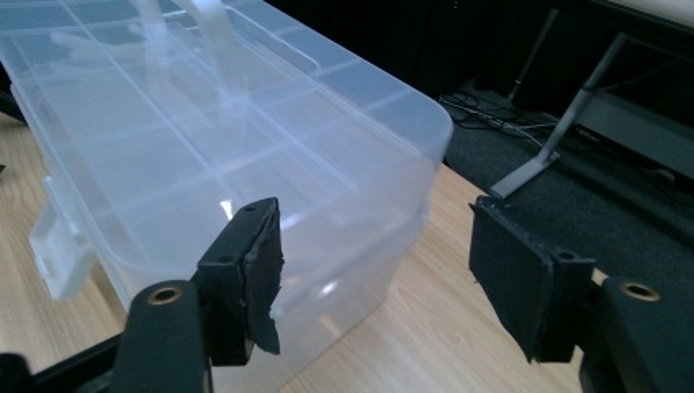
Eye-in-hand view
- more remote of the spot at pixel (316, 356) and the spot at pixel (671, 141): spot at pixel (671, 141)
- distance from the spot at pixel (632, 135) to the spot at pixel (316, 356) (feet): 5.1
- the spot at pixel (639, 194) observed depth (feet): 5.1
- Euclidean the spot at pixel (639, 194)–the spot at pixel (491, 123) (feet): 2.3
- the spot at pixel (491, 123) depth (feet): 6.0
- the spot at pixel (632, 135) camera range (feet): 4.4
